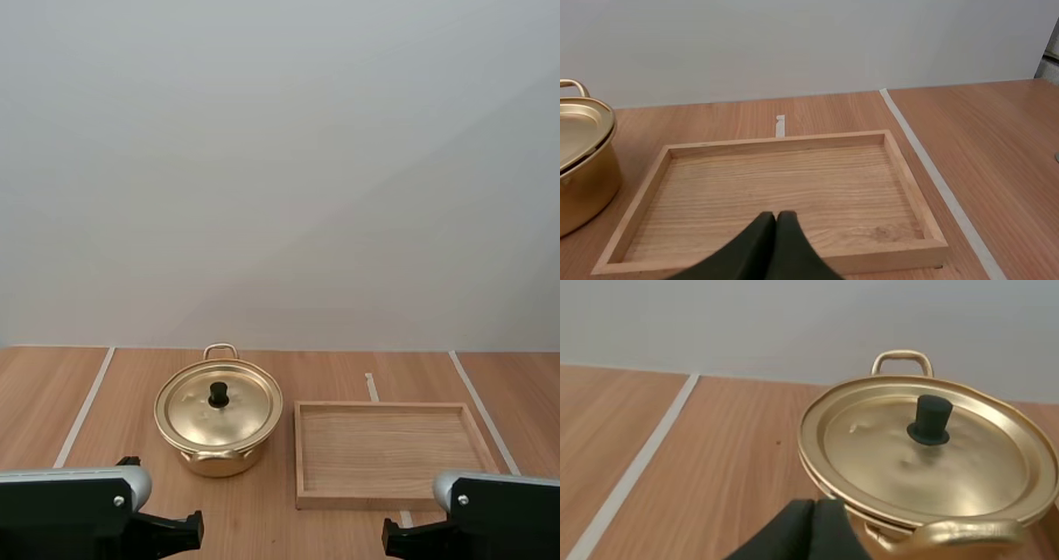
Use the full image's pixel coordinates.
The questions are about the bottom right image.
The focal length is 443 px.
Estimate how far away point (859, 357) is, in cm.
47.7
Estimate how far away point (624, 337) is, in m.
0.459
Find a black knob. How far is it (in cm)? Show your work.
Position in the image: (930, 419)
Edge pixels: (927, 444), (932, 395)
Size in the image = sqrt((932 - 927)^2 + (444 - 395)^2) = 49 px
Physical size: about 3.2 cm
Depth = focal length * physical size / size in the image = 443 * 3.2 / 49 = 28.9 cm
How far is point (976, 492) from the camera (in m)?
0.248
